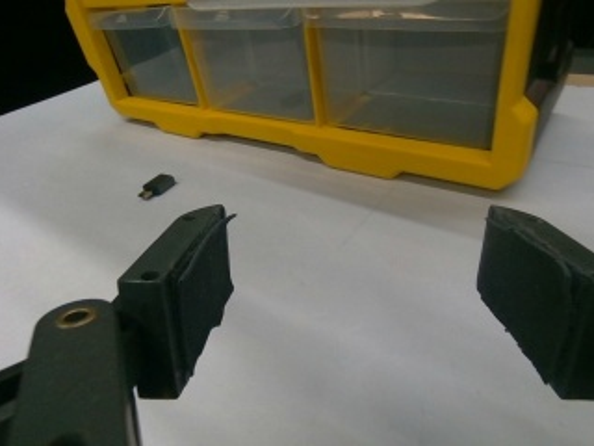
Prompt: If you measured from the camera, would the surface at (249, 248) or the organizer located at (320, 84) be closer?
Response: the surface at (249, 248)

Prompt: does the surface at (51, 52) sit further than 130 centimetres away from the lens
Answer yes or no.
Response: no

